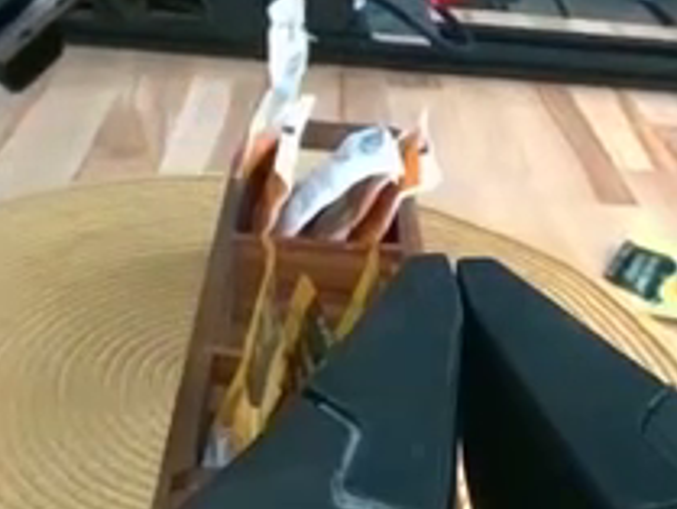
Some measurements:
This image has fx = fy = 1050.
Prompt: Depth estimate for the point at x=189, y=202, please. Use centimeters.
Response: 53.3 centimeters

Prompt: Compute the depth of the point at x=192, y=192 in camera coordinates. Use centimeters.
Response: 54.0 centimeters

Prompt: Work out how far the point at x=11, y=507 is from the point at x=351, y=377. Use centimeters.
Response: 28.6 centimeters

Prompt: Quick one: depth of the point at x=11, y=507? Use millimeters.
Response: 337 millimeters

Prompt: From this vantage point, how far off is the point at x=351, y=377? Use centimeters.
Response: 7.8 centimeters

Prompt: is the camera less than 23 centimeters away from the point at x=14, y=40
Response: no

